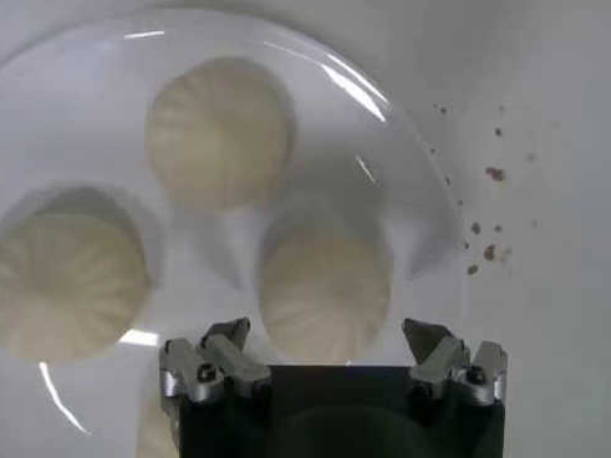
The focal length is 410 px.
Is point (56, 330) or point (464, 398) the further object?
point (56, 330)

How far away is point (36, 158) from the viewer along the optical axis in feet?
0.76

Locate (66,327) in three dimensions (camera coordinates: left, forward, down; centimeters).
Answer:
(11.4, 19.6, 4.7)

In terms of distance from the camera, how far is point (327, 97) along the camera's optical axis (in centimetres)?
25.2

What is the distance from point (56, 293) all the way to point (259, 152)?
12.8 centimetres

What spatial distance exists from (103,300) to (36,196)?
0.266 ft

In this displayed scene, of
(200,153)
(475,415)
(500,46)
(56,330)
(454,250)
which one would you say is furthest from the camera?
(500,46)

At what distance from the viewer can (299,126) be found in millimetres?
257

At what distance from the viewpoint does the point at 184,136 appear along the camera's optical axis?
0.773 feet

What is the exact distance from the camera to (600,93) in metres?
0.30

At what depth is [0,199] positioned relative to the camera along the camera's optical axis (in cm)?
22.7

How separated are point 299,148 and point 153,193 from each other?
0.09 meters

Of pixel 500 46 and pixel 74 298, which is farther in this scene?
pixel 500 46

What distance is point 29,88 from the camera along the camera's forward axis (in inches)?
8.73

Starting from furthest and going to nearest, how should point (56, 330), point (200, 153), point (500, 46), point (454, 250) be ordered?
point (500, 46) > point (454, 250) > point (200, 153) > point (56, 330)

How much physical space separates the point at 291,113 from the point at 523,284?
0.20 meters

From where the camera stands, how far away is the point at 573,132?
300 millimetres

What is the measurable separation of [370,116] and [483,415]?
0.577 ft

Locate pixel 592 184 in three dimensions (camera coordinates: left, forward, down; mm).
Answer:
(-213, 302, -33)

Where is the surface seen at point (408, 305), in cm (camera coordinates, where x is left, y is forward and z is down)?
(-6.7, 26.8, 5.0)

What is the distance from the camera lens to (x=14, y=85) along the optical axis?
219 millimetres

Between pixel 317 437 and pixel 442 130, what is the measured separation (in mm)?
226

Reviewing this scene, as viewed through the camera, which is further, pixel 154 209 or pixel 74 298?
pixel 154 209
